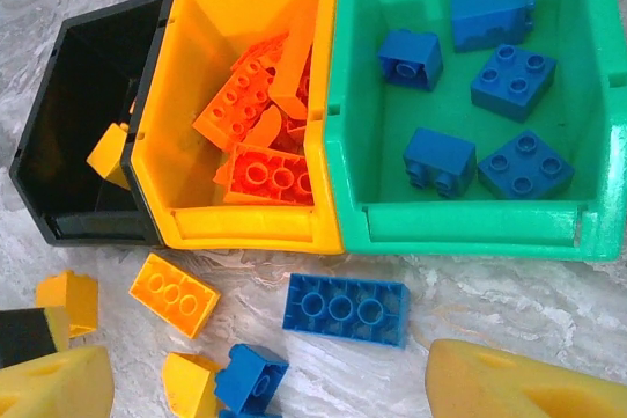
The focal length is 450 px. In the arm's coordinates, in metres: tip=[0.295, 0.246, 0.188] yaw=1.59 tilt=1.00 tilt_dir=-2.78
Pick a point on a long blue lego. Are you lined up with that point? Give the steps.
Long blue lego: pixel (344, 308)
Spot straight below the gripper: (424, 396)
Error right in the picture ≈ -0.033 m
Error up in the picture ≈ 0.045 m
Picture right, in the arm's axes = (cos(yaw), sin(yaw)) = (cos(1.59), sin(1.59)) = (-0.019, 1.000)
Picture up, in the arm's axes = (-sin(yaw), cos(yaw)) = (-1.000, -0.019)
Move = error right · picture right + error up · picture up = -0.033 · (-0.019, 1.000) + 0.045 · (-1.000, -0.019) = (-0.044, -0.034) m
New position = tip + move = (0.295, 0.246) + (-0.044, -0.034) = (0.251, 0.212) m
Length of the move = √((-0.044)² + (-0.034)²) = 0.056 m
Lined up (within 0.02 m)? 0.056 ≥ 0.02, so no
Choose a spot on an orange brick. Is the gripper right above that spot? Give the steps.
Orange brick: pixel (178, 298)
Spot straight below the gripper: (424, 396)
Error right in the picture ≈ -0.139 m
Error up in the picture ≈ 0.063 m
Picture right, in the arm's axes = (cos(yaw), sin(yaw)) = (cos(1.59), sin(1.59)) = (-0.019, 1.000)
Picture up, in the arm's axes = (-sin(yaw), cos(yaw)) = (-1.000, -0.019)
Move = error right · picture right + error up · picture up = -0.139 · (-0.019, 1.000) + 0.063 · (-1.000, -0.019) = (-0.060, -0.140) m
New position = tip + move = (0.295, 0.246) + (-0.060, -0.140) = (0.235, 0.106) m
Length of the move = √((-0.060)² + (-0.140)²) = 0.152 m
Lined up (within 0.02 m)? 0.152 ≥ 0.02, so no
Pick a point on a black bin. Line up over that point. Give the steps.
Black bin: pixel (98, 71)
Spot straight below the gripper: (424, 396)
Error right in the picture ≈ -0.223 m
Error up in the picture ≈ 0.266 m
Picture right, in the arm's axes = (cos(yaw), sin(yaw)) = (cos(1.59), sin(1.59)) = (-0.019, 1.000)
Picture up, in the arm's axes = (-sin(yaw), cos(yaw)) = (-1.000, -0.019)
Move = error right · picture right + error up · picture up = -0.223 · (-0.019, 1.000) + 0.266 · (-1.000, -0.019) = (-0.262, -0.228) m
New position = tip + move = (0.295, 0.246) + (-0.262, -0.228) = (0.033, 0.018) m
Length of the move = √((-0.262)² + (-0.228)²) = 0.347 m
Lined up already (within 0.02 m)? 0.347 ≥ 0.02, so no
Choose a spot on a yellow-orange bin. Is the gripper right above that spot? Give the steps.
Yellow-orange bin: pixel (225, 11)
Spot straight below the gripper: (424, 396)
Error right in the picture ≈ -0.084 m
Error up in the picture ≈ 0.254 m
Picture right, in the arm's axes = (cos(yaw), sin(yaw)) = (cos(1.59), sin(1.59)) = (-0.019, 1.000)
Picture up, in the arm's axes = (-sin(yaw), cos(yaw)) = (-1.000, -0.019)
Move = error right · picture right + error up · picture up = -0.084 · (-0.019, 1.000) + 0.254 · (-1.000, -0.019) = (-0.252, -0.089) m
New position = tip + move = (0.295, 0.246) + (-0.252, -0.089) = (0.043, 0.157) m
Length of the move = √((-0.252)² + (-0.089)²) = 0.267 m
Lined up (within 0.02 m)? 0.267 ≥ 0.02, so no
